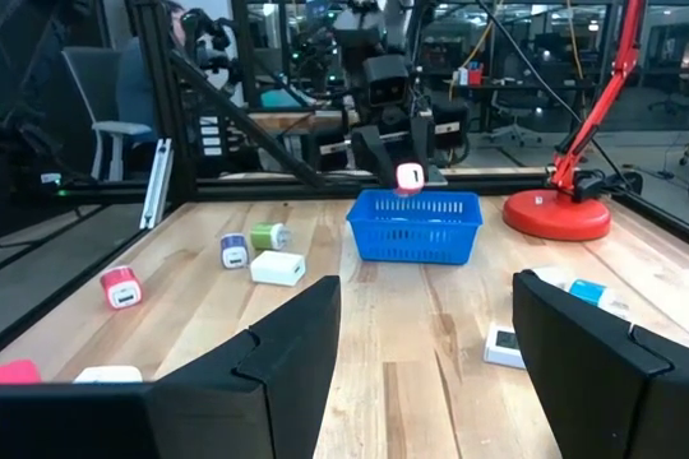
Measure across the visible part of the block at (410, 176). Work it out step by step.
Physical size ~ 3.4 cm
Edges: (410, 162), (410, 194)
Size in the image = 194 - 162 = 32 px
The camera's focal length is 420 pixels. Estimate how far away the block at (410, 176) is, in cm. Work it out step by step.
Distance = focal length * physical size / size in the image = 420 * 3.4 / 32 = 44.6 cm
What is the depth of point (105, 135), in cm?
170.3
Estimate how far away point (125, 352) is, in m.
0.345
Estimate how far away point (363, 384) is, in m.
0.313
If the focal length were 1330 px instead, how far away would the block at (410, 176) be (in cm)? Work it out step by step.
Distance = focal length * physical size / size in the image = 1330 * 3.4 / 32 = 141.3 cm
